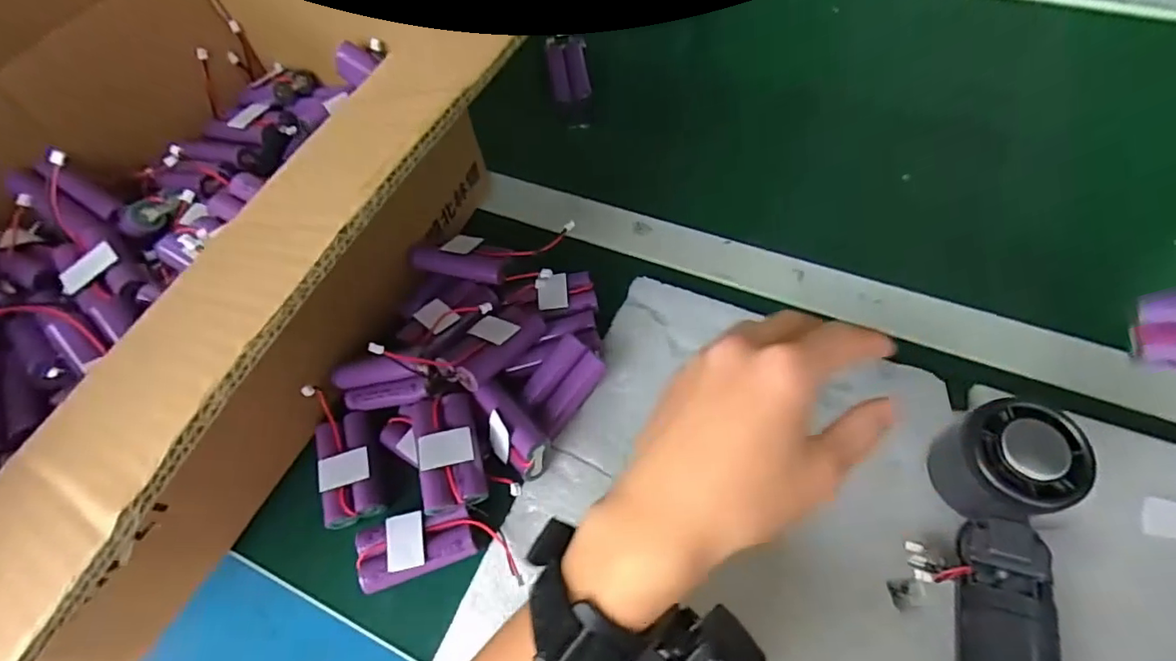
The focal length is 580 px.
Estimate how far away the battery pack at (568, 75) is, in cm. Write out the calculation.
Endpoints: (554, 39), (565, 104)
Physical size ≈ 6.2 cm
Size in pixels = √((565 - 554)² + (104 - 39)²) = 66 px
Depth = focal length × physical size / size in pixels = 580 × 6.2 / 66 = 54.5 cm
